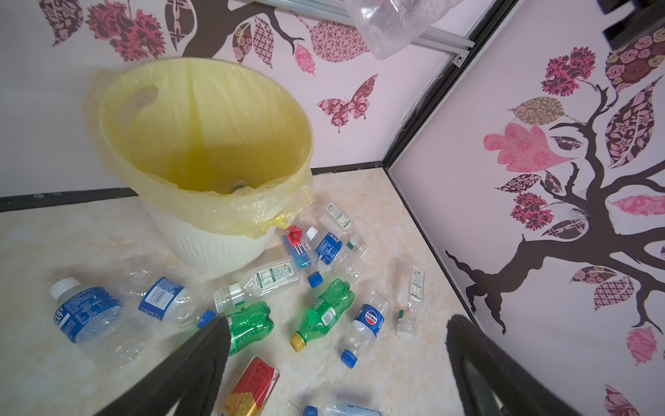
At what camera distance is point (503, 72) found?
576mm

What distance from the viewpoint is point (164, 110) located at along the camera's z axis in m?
0.383

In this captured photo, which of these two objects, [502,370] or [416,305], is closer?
[502,370]

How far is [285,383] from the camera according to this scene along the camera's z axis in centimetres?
43.3

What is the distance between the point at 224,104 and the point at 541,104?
0.682 meters

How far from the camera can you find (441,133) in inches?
28.94

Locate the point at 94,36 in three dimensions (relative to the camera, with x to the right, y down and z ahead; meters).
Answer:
(-0.346, -0.215, 0.330)

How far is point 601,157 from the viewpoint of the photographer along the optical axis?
0.457 m

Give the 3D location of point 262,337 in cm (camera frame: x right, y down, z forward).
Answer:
(-13.6, 24.0, 42.7)

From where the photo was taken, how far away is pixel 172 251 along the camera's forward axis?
18.91 inches

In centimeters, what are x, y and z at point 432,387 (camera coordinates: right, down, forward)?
(21.8, 40.1, 52.7)

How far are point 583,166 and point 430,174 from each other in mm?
363

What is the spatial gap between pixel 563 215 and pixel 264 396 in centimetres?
69.0

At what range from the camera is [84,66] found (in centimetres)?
35.1

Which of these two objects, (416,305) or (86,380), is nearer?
(86,380)

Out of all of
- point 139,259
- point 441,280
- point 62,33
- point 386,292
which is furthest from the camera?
point 441,280

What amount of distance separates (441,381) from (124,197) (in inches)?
31.97

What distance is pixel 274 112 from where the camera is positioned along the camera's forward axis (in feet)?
1.460

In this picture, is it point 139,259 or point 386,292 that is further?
point 386,292

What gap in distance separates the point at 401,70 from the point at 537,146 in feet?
1.209

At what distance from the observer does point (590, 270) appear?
1.619 feet

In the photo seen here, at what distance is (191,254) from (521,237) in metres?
0.748

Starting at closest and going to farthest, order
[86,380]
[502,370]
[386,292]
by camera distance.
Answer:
[502,370]
[86,380]
[386,292]
